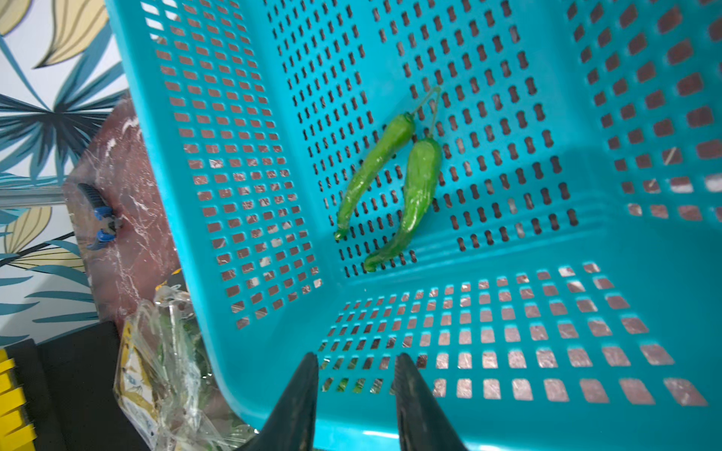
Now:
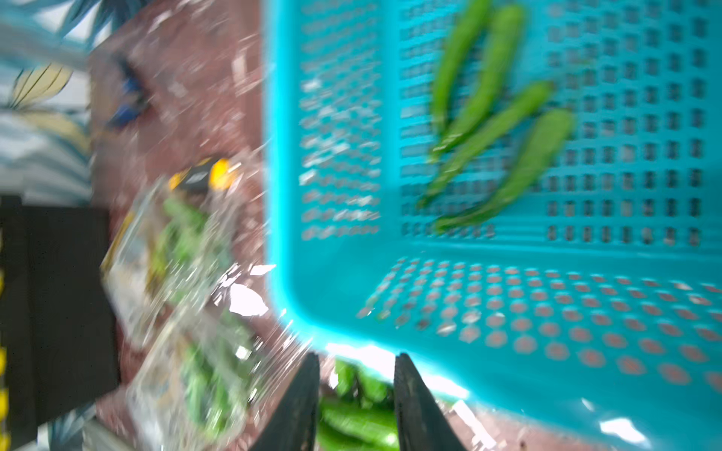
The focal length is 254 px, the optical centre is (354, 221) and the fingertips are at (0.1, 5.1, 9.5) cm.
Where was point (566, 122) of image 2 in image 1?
[430, 149]
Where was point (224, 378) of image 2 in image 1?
out of view
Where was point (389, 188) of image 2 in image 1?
[322, 238]
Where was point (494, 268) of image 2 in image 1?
[422, 291]
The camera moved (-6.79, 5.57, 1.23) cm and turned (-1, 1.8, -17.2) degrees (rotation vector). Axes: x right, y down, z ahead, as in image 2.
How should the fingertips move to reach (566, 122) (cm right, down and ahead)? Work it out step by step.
Same point in image 1: (430, 149)
Lens distortion: small
With the camera's turn undone = (430, 149) rotated by (1, -1.8, 17.2) degrees = (440, 169)
Disparity in x = 440 - 566 = -126 px
Pixels from centre = 440 - 354 = 86 px
Depth = (focal length * move right - pixels from centre * move ahead) / disparity = (254 * (-6.79) - 86 * 1.23) / (-126) = (-1724.66 - 105.78) / (-126) = -1830.44 / (-126) = 14.5 cm
Right of the camera ≈ 12.2 cm
Down from the camera ≈ -5.3 cm
From the fingertips = (right, down, depth) - fingertips = (12.2, -5.3, 14.5) - (0.1, 5.1, 9.5) = (12.1, -10.4, 5.0) cm
If I closed now, would that point be between the fingertips? no
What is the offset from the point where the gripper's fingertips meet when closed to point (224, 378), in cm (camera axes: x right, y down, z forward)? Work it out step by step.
Same point in image 1: out of view, so can't triangulate
Depth by eye ≈ 25.7 cm
Right of the camera ≈ -13.2 cm
Down from the camera ≈ 14.9 cm
From the fingertips = (right, down, depth) - fingertips = (-13.2, 14.9, 25.7) - (0.1, 5.1, 9.5) = (-13.3, 9.8, 16.2) cm
If I closed now, would that point be between the fingertips? no
